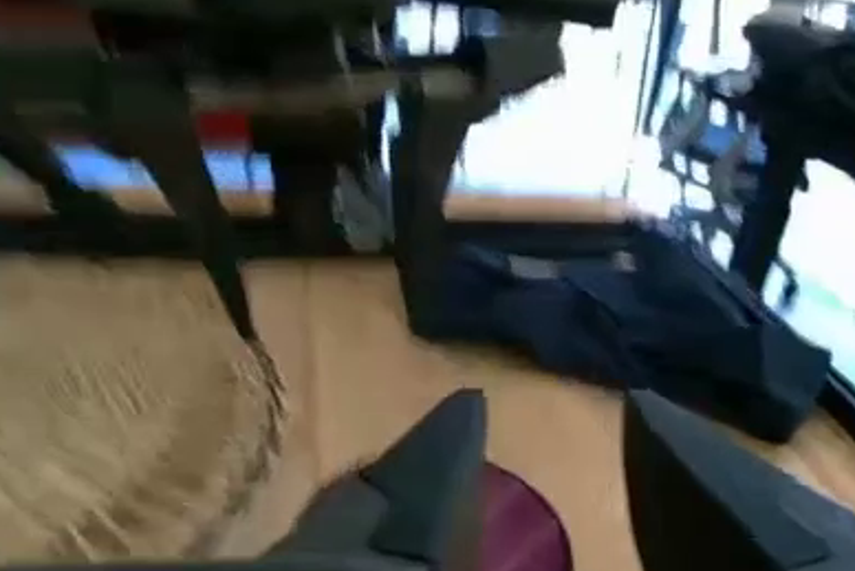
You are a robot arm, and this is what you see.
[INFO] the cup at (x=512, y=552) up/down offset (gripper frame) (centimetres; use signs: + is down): 9.7
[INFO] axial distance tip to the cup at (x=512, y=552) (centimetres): 8.6
